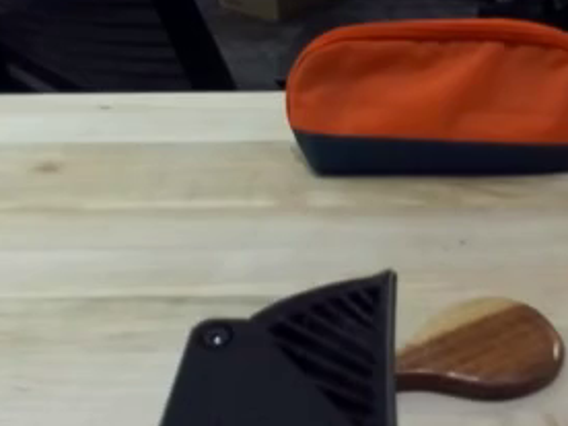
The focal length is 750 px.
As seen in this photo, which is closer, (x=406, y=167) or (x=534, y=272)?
(x=534, y=272)

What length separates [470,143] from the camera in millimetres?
520

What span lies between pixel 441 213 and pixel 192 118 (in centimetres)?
24.3

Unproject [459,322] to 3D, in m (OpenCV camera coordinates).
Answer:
(0.095, 0.059, 0.394)

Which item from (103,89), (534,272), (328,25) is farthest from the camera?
(328,25)

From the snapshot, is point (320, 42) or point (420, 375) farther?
point (320, 42)

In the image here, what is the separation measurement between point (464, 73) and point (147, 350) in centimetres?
28.0

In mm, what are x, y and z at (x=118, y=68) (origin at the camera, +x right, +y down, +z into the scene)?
(-219, -194, 1067)

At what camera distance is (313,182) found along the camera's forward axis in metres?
0.55

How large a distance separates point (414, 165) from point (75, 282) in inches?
9.47

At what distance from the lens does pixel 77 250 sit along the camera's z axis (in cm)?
50.7

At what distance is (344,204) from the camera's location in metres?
0.52

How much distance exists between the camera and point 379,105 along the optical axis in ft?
1.74

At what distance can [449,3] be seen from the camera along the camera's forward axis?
3.30 meters

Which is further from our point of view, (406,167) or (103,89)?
(103,89)

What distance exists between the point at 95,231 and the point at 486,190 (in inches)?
10.56

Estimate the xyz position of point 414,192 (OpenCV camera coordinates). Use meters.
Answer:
(0.093, -0.015, 0.525)

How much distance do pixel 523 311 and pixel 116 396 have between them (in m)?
0.22

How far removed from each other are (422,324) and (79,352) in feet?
0.62

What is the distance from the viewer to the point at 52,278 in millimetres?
485

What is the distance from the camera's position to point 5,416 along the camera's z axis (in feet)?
1.30

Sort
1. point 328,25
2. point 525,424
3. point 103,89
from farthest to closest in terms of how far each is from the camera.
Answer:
point 328,25
point 103,89
point 525,424

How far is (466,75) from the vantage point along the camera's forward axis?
20.26 inches
